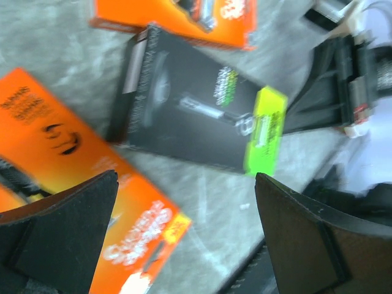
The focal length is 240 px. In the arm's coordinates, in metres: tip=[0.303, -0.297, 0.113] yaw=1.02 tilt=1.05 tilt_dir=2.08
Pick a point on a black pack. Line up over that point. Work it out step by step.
Black pack: at (196, 116)
Going straight down, the gripper lands at: (132, 166)
Error right in the picture: about 0.044 m
Error up in the picture: about 0.045 m
Picture right, in the arm's axes = (cos(yaw), sin(yaw)) = (cos(1.02), sin(1.02)) = (0.523, 0.852)
Picture up, in the arm's axes = (-sin(yaw), cos(yaw)) = (-0.852, 0.523)
Move = error right * picture right + error up * picture up = 0.044 * (0.523, 0.852) + 0.045 * (-0.852, 0.523) = (-0.015, 0.061) m
Goal = tip + move = (0.303, -0.297) + (-0.015, 0.061) = (0.288, -0.236) m
Length of the move = sqrt((-0.015)^2 + 0.061^2) = 0.063 m
Already lined up (within 0.02 m)? 0.063 >= 0.02, so no
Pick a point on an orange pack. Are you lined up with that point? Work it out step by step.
Orange pack: at (92, 152)
Going straight down, the gripper lands at: (132, 166)
Error right in the picture: about -0.034 m
Error up in the picture: about 0.013 m
Picture right, in the arm's axes = (cos(yaw), sin(yaw)) = (cos(1.02), sin(1.02)) = (0.523, 0.852)
Picture up, in the arm's axes = (-sin(yaw), cos(yaw)) = (-0.852, 0.523)
Move = error right * picture right + error up * picture up = -0.034 * (0.523, 0.852) + 0.013 * (-0.852, 0.523) = (-0.029, -0.022) m
Goal = tip + move = (0.303, -0.297) + (-0.029, -0.022) = (0.274, -0.319) m
Length of the move = sqrt((-0.029)^2 + (-0.022)^2) = 0.036 m
Lined up (within 0.02 m)? 0.036 >= 0.02, so no
